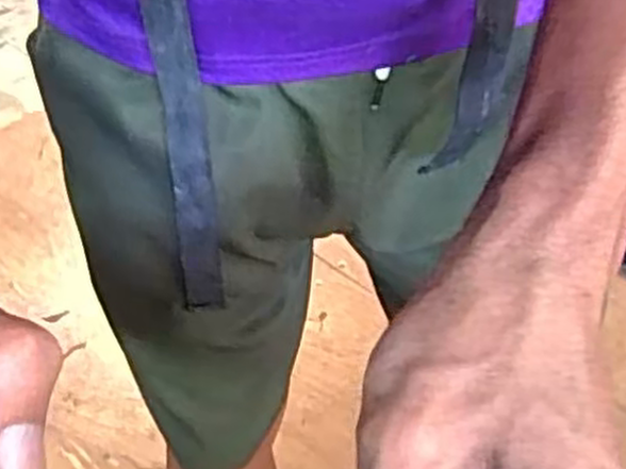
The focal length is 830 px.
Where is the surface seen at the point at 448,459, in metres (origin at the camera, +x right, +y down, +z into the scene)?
(0.029, 0.050, 0.191)

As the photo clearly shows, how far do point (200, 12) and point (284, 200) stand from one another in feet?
0.431

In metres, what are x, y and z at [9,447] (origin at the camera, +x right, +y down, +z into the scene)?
(-0.061, 0.043, 0.161)

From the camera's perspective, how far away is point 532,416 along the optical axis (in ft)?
0.632

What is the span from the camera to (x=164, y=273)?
0.519 meters

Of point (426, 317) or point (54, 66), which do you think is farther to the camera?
point (54, 66)

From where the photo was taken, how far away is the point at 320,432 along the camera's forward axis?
1270 mm

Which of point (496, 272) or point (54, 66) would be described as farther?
point (54, 66)

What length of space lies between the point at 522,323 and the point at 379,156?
29.8cm

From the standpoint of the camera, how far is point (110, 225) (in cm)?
51.9

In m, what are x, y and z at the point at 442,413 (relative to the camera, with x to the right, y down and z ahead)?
(0.028, 0.041, 0.194)

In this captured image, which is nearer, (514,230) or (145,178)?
(514,230)

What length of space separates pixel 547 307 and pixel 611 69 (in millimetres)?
70

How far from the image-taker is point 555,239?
0.219 meters

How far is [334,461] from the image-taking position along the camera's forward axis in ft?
4.101

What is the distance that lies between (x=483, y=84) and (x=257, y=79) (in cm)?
11.6

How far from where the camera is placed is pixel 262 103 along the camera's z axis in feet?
1.535

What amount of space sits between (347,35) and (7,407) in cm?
31.6

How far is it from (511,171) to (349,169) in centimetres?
26.2

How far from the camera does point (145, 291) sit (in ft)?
1.763

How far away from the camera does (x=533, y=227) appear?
22.0cm
